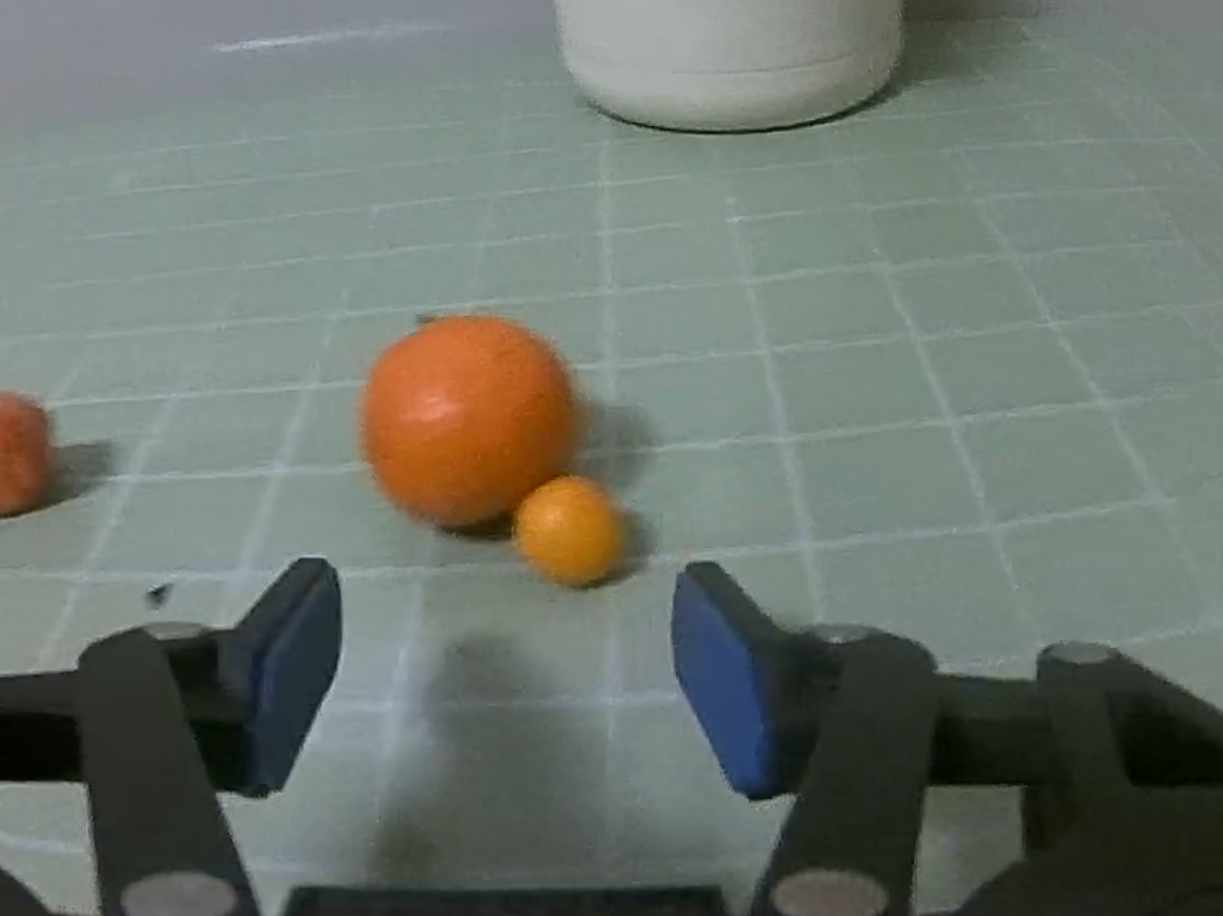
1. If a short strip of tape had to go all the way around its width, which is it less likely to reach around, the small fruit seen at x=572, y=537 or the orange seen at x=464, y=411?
the orange
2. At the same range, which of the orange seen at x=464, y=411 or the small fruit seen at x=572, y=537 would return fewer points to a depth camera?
the small fruit
